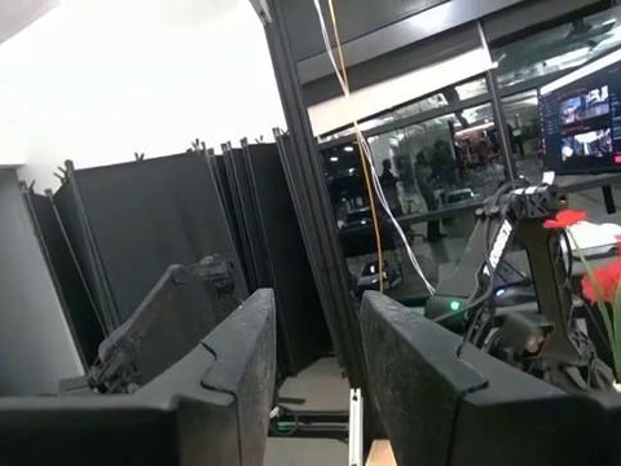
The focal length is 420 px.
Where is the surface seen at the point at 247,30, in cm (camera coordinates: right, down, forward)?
(-49.0, -157.4, 322.2)

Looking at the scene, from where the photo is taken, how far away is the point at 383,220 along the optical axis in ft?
12.404

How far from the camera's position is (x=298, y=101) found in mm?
775

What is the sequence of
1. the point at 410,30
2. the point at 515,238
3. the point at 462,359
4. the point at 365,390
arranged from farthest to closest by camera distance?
the point at 410,30, the point at 365,390, the point at 515,238, the point at 462,359

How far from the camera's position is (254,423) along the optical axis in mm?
72

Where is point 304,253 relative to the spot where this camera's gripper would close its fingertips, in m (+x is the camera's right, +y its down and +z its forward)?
(-0.053, 0.137, 3.168)

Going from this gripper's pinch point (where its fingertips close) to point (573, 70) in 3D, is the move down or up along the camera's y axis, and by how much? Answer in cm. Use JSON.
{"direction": "up", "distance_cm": 50.8}

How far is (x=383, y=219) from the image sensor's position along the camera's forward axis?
12.395 feet

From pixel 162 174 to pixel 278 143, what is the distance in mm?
900

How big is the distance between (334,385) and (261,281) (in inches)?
33.99

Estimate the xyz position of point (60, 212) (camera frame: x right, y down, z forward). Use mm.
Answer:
(-1521, -122, 2445)

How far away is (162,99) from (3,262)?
1.683m

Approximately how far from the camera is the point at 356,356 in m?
0.819

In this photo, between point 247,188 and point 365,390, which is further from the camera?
point 247,188

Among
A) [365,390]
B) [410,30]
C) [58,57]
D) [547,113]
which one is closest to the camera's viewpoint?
[365,390]

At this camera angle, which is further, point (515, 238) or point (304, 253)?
point (304, 253)

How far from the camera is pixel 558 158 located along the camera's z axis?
1460 mm

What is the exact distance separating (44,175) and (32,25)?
105.5 centimetres

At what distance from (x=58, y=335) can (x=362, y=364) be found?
296.9cm

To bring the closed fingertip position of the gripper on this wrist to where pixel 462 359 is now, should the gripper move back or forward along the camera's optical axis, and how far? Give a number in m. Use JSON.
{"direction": "back", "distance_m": 0.039}

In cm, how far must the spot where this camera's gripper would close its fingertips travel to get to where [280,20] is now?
77.8

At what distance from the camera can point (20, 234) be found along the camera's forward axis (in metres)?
2.961

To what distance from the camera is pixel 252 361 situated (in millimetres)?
69

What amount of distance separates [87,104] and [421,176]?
2.730m

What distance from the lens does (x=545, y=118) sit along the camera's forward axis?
1507 millimetres

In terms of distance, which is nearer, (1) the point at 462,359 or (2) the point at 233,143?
(1) the point at 462,359

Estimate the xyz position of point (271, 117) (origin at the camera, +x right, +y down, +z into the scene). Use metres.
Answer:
(-0.311, -0.904, 3.260)
